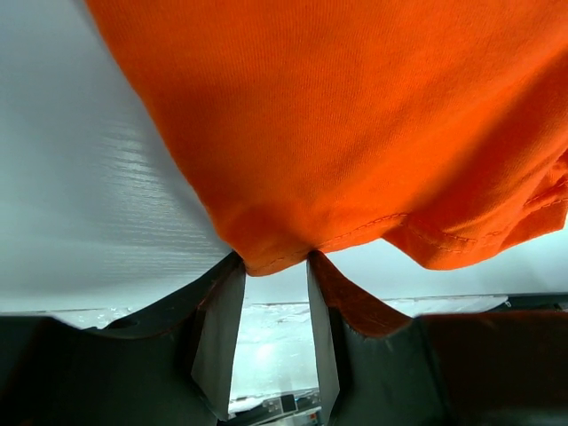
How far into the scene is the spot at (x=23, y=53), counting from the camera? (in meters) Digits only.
0.062

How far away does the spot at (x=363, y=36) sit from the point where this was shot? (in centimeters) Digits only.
7.0

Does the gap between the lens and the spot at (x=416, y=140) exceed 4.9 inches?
Nope.

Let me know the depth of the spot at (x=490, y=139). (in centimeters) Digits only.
10.5

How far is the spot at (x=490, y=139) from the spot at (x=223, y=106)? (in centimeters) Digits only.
8.1

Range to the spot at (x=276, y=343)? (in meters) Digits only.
0.305

